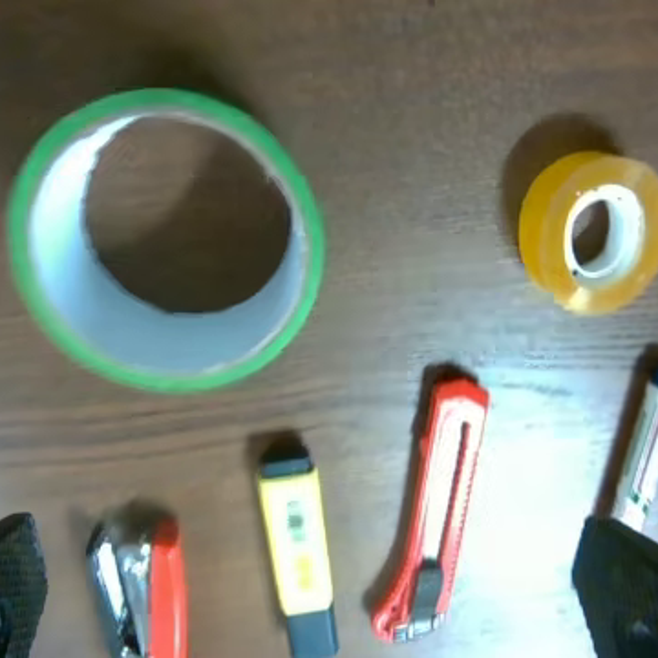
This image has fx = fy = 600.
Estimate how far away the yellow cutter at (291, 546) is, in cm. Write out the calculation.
Actual size ≈ 2.7 cm
Edges: (268, 550), (328, 542)
Apparent size = √((328 - 268)² + (550 - 542)²) = 61 px
Depth = focal length · actual size / apparent size = 600 · 2.7 / 61 = 26.6 cm
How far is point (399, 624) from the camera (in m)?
0.29
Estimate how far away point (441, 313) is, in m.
0.24
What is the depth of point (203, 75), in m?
0.20
